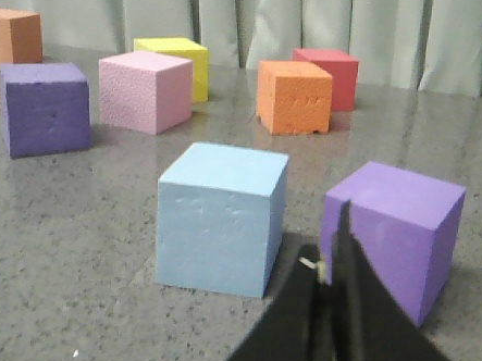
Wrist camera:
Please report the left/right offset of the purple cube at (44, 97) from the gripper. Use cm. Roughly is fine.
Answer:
left 22
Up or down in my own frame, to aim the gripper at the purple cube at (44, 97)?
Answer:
down
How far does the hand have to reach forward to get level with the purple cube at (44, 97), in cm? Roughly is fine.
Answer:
30
